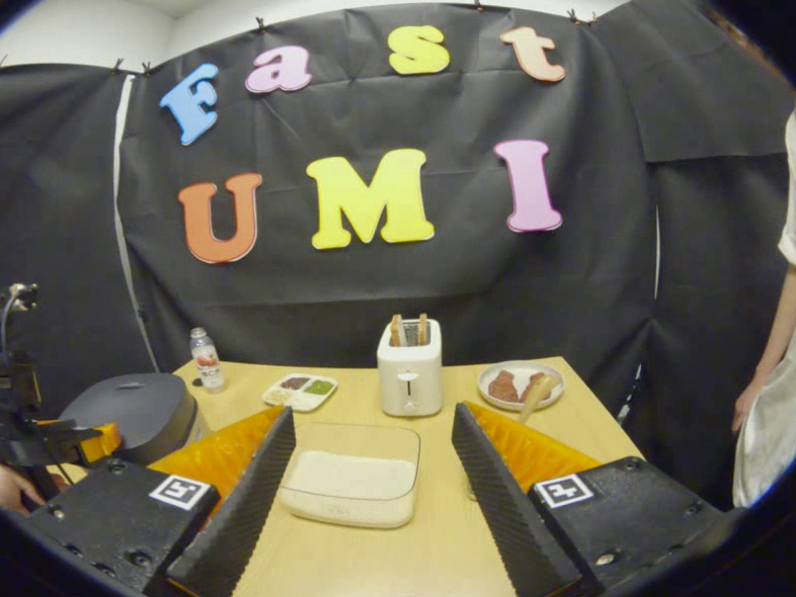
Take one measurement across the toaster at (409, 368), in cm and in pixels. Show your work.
Actual size ≈ 11.7 cm
Opposite edges: (379, 369), (441, 367)
Size in pixels = √((441 - 379)² + (369 - 367)²) = 62 px
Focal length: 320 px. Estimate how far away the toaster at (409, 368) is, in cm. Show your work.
Depth = focal length · actual size / size in pixels = 320 · 11.7 / 62 = 60.4 cm
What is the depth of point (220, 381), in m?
0.739
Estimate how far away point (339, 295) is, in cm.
94.4
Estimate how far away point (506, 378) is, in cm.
67.9
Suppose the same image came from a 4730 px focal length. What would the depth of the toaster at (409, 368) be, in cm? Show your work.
Depth = focal length · actual size / size in pixels = 4730 · 11.7 / 62 = 892.6 cm
